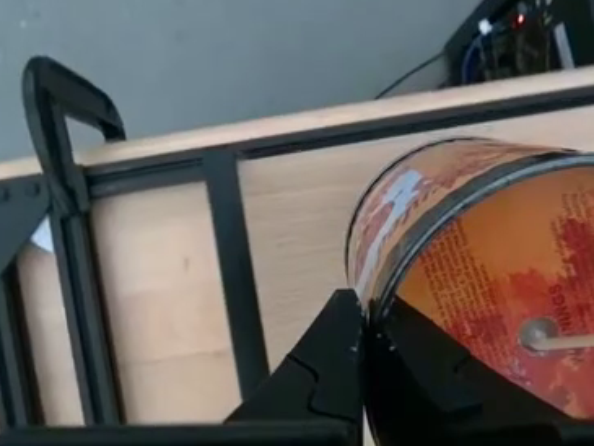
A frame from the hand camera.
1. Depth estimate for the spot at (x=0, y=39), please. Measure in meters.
Approximately 1.152 m.
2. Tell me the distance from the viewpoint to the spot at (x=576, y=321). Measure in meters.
It's 0.124 m away.
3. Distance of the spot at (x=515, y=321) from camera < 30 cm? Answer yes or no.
Yes.
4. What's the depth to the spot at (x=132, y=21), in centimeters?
Approximately 115.1 cm.
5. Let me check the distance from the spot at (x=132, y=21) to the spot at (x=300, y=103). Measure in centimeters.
approx 40.9 cm
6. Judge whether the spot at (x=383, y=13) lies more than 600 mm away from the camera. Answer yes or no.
Yes.
